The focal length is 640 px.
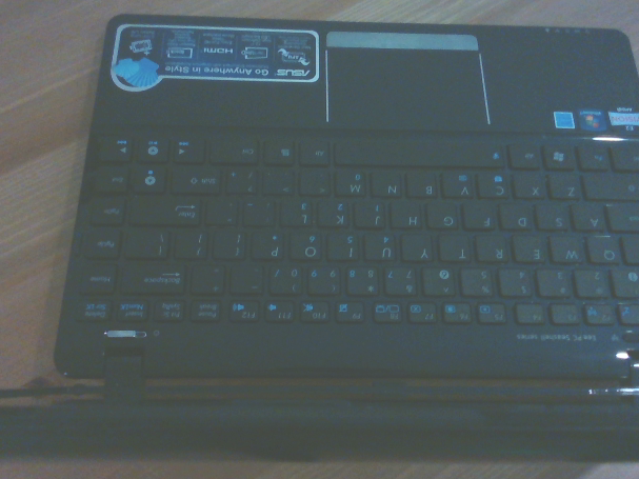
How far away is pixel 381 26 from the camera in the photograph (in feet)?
1.135

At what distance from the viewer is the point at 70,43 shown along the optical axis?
1.160ft

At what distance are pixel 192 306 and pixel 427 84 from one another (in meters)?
0.166

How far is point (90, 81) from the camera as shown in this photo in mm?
345

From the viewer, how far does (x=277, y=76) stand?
1.085ft

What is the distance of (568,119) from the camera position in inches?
13.00

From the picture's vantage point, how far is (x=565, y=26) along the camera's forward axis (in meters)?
0.381

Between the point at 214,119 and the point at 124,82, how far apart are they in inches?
1.97

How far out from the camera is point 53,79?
13.58 inches

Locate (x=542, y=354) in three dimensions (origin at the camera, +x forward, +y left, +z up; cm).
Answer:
(28.5, -10.0, -5.1)

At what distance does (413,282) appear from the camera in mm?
293

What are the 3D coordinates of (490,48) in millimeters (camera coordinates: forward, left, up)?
(344, -91, 102)

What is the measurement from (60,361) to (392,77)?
21.1 cm

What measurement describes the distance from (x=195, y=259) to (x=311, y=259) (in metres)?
0.053

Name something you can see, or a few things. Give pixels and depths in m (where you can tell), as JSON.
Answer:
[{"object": "blurred dark band", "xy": [304, 422]}, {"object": "keyboard", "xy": [357, 224], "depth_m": 0.302}, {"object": "blue-and-white sticker", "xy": [214, 56], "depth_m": 0.333}, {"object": "touchpad", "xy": [405, 87], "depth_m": 0.332}]
